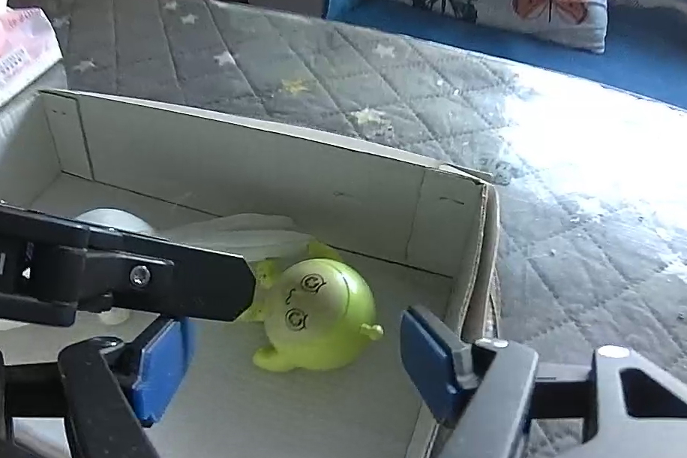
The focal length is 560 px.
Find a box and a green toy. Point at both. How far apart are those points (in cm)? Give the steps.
Box: at (268, 143), depth ≈ 28.8 cm
Green toy: at (314, 313), depth ≈ 22.4 cm
Gap across the image ≈ 7.7 cm
Depth gap = 28.8 − 22.4 = 6.4 cm
Total distance = √(gap across the image² + depth gap²) = √(7.7² + 6.4²) = 10.0 cm
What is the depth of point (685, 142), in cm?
40.2
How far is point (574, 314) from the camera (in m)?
0.274
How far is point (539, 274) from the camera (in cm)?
29.8
